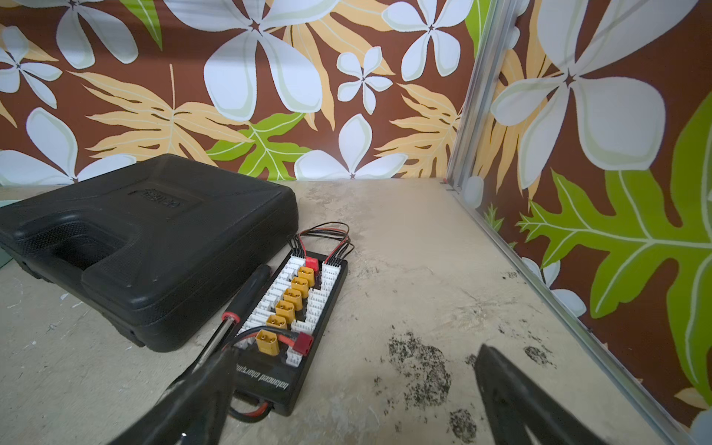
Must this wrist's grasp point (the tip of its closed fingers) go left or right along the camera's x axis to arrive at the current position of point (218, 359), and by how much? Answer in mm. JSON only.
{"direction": "left", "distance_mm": 46}

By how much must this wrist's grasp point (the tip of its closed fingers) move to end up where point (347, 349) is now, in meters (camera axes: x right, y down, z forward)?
(-0.006, 0.052, 0.119)

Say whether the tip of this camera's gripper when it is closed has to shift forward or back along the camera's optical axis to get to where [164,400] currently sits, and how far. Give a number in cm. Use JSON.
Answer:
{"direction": "back", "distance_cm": 2.7}

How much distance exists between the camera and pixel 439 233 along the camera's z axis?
356 millimetres

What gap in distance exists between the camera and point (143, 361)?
198 millimetres

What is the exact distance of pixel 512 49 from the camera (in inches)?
15.80

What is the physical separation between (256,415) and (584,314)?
37.0 centimetres

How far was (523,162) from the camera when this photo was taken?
1.269ft

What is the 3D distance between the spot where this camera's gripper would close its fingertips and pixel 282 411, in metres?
0.113

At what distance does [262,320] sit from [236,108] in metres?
0.358

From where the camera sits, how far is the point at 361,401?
0.184 m

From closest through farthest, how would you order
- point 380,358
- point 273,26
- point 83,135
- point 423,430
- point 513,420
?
point 513,420 → point 423,430 → point 380,358 → point 273,26 → point 83,135

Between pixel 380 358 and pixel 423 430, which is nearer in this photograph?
pixel 423 430

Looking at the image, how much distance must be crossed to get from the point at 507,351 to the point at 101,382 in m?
0.325

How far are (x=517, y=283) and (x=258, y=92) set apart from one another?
45.8 centimetres

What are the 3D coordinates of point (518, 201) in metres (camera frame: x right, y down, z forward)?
(0.262, -0.029, 0.400)

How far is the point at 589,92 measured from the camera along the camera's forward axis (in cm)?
28.8

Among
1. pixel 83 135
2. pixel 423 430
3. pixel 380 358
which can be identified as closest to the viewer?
pixel 423 430

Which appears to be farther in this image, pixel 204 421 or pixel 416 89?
pixel 416 89

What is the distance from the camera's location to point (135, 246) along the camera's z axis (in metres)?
0.205

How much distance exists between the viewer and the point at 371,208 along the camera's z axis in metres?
0.398

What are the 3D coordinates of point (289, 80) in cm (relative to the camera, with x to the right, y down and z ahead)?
(-10.7, -21.9, 41.7)

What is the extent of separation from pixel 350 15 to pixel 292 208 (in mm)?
299

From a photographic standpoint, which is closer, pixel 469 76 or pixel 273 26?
pixel 273 26

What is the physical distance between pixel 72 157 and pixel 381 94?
1.799ft

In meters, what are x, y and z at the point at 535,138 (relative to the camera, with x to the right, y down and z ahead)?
(0.264, -0.113, 0.364)

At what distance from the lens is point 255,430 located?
167 mm
